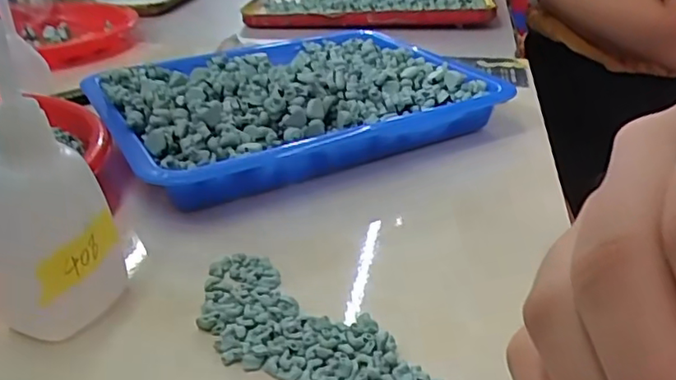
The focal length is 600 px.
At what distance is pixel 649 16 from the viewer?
656mm

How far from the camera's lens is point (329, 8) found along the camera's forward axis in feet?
1.86

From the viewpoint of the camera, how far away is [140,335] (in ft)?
0.68

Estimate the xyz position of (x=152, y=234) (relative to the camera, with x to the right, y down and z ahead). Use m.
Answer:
(-0.082, 0.020, 0.266)

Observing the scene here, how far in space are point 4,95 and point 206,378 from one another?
0.348 feet

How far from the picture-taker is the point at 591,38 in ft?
2.23

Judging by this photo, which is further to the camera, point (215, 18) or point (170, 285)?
point (215, 18)

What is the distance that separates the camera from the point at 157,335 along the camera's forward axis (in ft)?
0.68

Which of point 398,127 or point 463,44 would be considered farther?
point 463,44

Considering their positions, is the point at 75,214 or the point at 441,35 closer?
the point at 75,214

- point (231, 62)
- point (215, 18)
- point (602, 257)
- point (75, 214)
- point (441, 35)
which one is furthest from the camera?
point (215, 18)

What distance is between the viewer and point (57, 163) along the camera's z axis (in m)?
0.20

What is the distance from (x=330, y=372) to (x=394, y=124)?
0.15 m

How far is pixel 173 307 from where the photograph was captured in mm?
220

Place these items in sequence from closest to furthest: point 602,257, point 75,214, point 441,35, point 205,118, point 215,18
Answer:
point 602,257 → point 75,214 → point 205,118 → point 441,35 → point 215,18

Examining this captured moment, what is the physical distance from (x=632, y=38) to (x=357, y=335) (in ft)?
2.01

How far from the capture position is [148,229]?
269 mm

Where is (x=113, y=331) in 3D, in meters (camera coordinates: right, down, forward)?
(-0.078, 0.049, 0.210)

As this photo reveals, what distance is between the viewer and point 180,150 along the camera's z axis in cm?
28.9

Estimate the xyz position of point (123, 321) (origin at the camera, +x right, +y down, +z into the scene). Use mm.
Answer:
(-76, 47, 215)

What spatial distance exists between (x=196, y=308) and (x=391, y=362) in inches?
2.98

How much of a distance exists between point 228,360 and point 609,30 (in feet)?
2.06

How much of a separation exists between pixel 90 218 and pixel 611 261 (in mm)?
172
